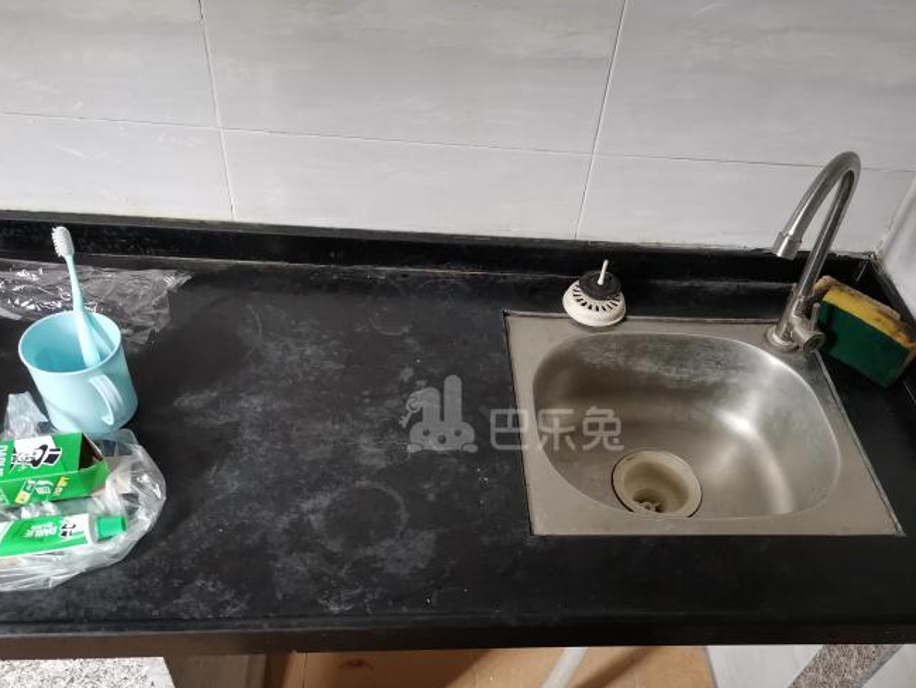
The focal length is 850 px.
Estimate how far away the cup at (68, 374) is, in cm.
78.4
